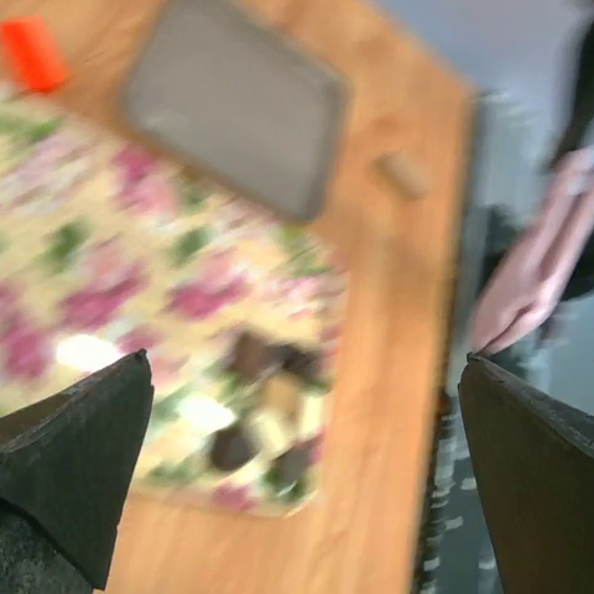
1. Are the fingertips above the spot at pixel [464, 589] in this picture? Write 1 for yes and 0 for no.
1
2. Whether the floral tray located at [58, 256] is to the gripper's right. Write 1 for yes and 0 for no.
0
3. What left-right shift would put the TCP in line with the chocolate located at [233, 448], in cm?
left by 5.0 cm
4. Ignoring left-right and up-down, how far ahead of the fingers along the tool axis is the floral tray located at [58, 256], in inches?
around 5.9 in
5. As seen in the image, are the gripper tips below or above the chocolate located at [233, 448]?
above
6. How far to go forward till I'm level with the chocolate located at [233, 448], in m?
around 0.067 m
